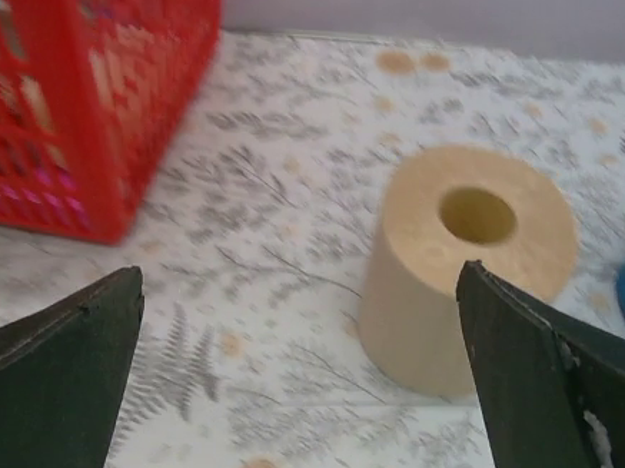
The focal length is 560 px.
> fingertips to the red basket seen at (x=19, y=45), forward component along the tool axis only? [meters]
Roughly 0.135 m.
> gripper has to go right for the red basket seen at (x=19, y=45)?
Nope.
